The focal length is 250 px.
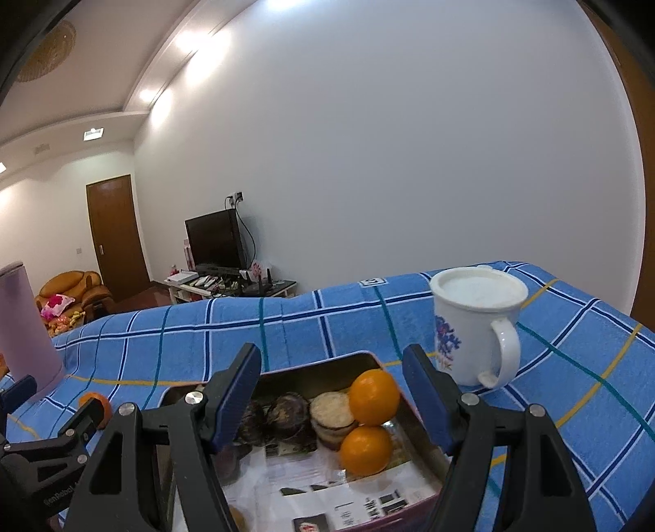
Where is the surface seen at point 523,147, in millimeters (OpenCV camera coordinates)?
(798, -556, 693)

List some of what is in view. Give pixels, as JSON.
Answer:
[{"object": "tin", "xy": [414, 413]}]

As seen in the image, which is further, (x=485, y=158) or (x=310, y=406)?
(x=485, y=158)

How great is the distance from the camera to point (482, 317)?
0.175 m

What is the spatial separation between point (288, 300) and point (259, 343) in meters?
0.068

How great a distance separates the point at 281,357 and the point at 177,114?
297.1cm

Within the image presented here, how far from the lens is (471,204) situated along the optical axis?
929mm

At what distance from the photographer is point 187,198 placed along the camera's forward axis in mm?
2155

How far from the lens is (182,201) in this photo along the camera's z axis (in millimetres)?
2237

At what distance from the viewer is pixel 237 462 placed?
0.155 metres

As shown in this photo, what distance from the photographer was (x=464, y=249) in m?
1.015

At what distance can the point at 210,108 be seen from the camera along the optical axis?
1.606 meters

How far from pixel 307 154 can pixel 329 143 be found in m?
0.156

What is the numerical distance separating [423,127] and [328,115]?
52.6 cm

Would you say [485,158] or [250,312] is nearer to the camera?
[250,312]

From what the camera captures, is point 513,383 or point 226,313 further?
point 226,313

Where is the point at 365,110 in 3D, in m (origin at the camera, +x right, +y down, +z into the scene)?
(0.175, -0.849, 1.028)

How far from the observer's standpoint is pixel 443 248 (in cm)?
107.2
